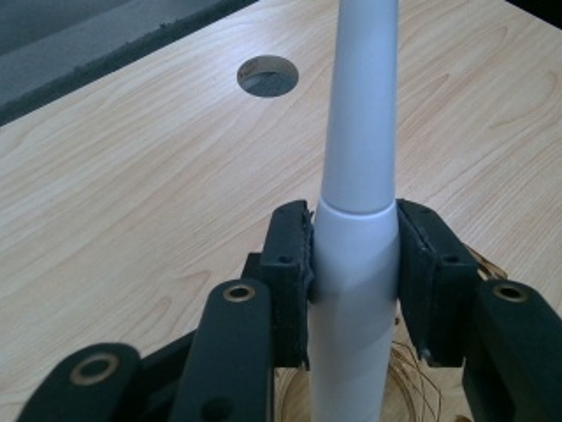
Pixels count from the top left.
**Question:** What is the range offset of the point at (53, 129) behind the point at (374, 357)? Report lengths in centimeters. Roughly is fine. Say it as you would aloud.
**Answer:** eighteen centimetres

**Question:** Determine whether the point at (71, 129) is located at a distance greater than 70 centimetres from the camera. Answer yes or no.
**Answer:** no

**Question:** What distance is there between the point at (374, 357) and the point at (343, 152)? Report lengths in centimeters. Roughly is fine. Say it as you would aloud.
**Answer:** six centimetres

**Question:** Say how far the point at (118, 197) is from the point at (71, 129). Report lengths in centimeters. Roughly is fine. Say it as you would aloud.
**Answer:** seven centimetres

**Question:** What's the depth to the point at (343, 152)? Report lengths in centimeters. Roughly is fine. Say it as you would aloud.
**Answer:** eight centimetres

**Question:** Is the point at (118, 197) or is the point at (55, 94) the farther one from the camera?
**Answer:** the point at (55, 94)

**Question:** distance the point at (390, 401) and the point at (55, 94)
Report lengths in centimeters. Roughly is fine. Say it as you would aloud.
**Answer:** one hundred twenty-seven centimetres

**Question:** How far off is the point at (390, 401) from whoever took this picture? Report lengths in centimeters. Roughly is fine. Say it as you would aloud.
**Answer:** nineteen centimetres

